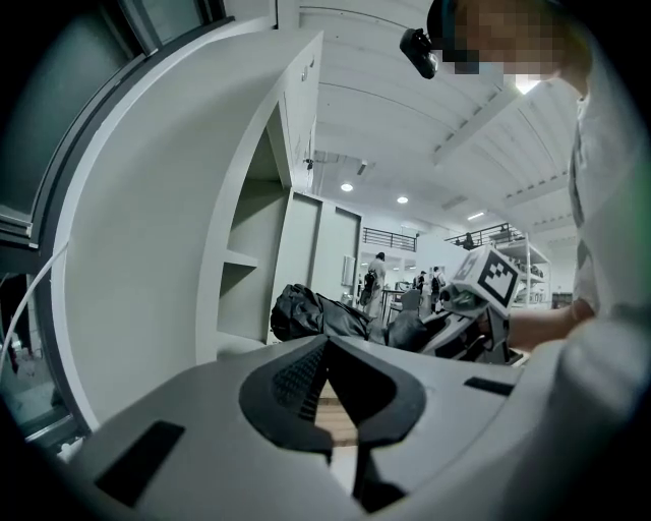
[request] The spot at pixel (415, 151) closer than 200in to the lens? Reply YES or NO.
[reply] YES.
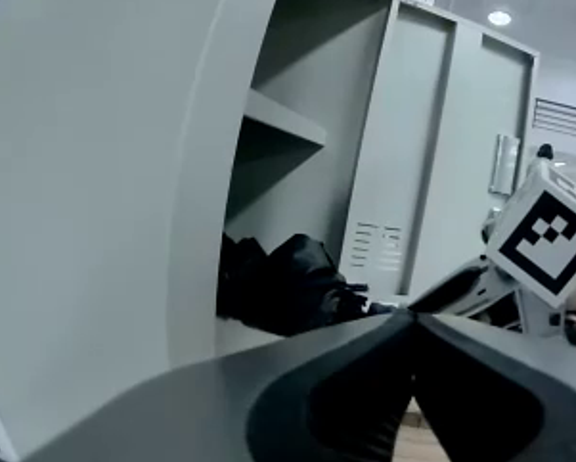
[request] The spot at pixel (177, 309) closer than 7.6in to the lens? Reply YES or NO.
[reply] YES.
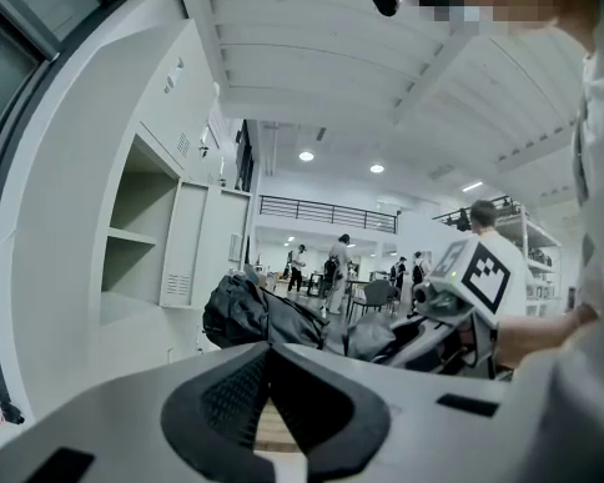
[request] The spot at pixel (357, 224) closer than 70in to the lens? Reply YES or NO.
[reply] NO.
